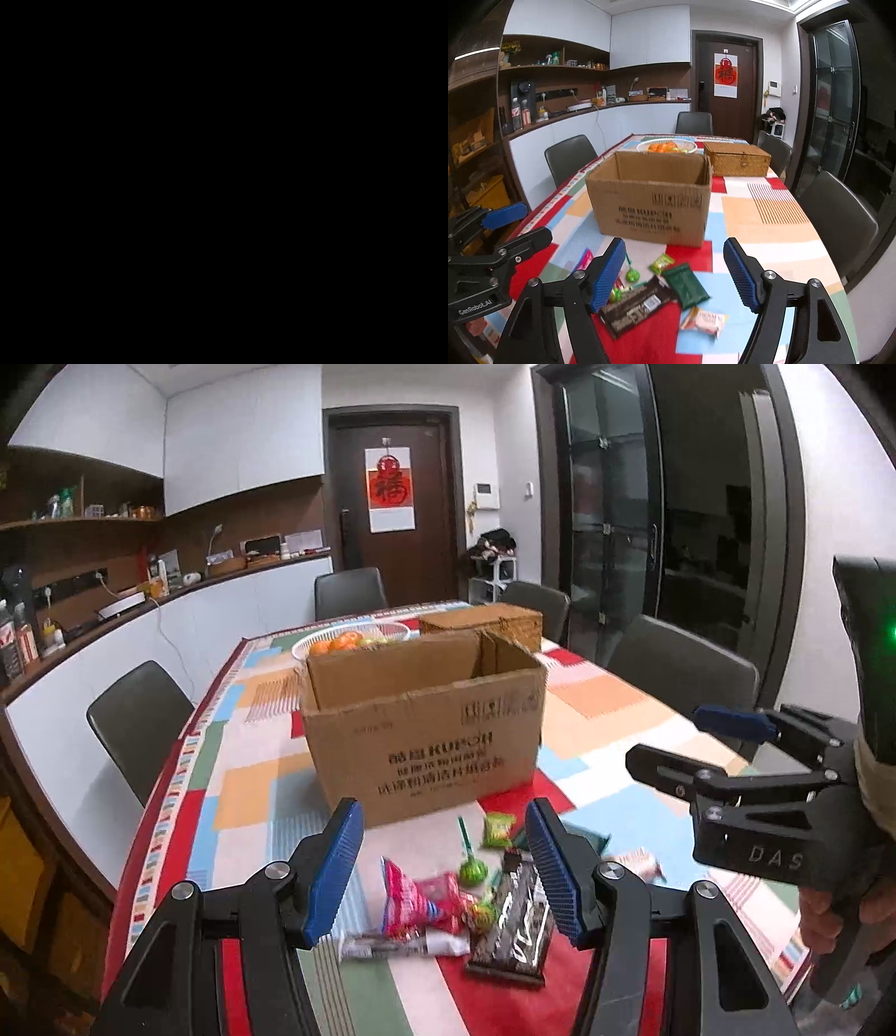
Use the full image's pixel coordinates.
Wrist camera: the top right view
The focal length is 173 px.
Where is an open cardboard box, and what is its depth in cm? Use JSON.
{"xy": [650, 196], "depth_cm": 28.6}
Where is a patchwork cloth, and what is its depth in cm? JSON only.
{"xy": [762, 224], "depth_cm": 39.9}
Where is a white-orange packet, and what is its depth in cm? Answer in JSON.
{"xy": [705, 319], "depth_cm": 19.2}
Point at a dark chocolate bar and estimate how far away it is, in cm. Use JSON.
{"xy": [638, 305], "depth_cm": 22.2}
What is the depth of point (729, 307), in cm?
22.6
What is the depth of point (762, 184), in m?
0.575
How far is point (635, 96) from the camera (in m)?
1.933
